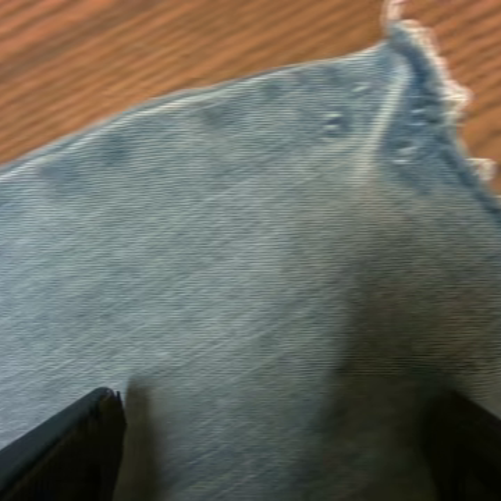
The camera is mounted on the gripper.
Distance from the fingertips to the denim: 4 centimetres.
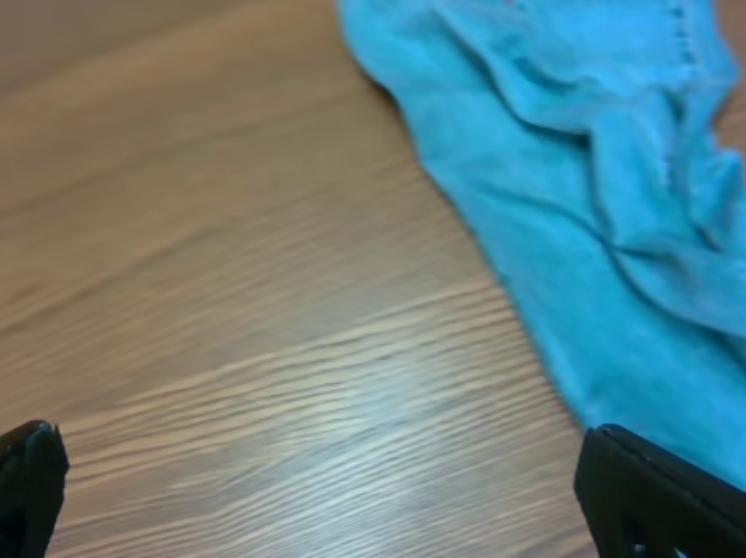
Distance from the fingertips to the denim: 39 centimetres.
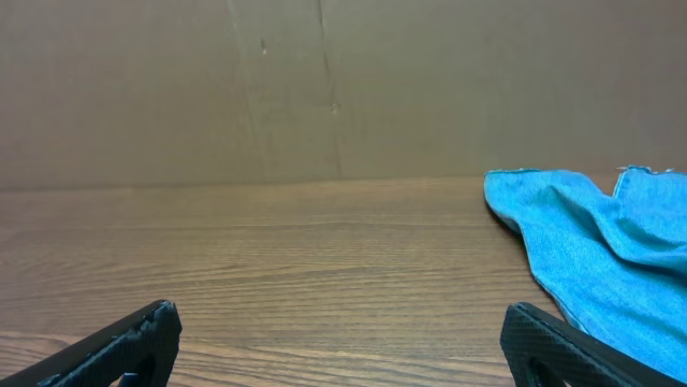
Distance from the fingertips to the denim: 39 centimetres.
